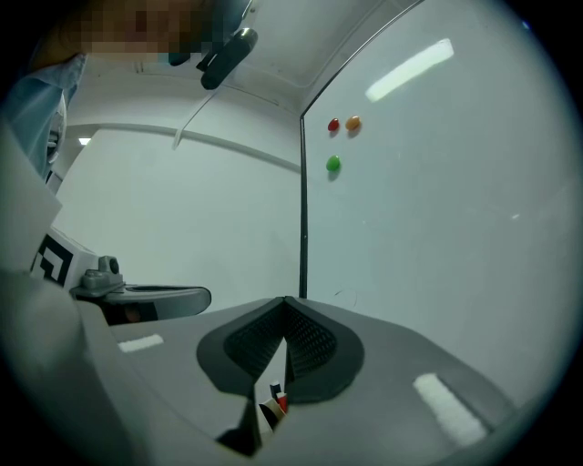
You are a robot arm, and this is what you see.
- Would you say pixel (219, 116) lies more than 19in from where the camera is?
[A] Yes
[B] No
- [A]
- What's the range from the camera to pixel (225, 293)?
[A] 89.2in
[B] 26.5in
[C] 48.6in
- [B]
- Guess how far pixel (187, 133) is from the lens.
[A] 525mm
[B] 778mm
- [B]
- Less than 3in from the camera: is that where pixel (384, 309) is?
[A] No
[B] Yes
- [A]
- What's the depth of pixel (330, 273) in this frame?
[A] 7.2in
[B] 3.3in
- [A]
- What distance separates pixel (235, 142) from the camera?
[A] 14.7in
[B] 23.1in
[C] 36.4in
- [C]
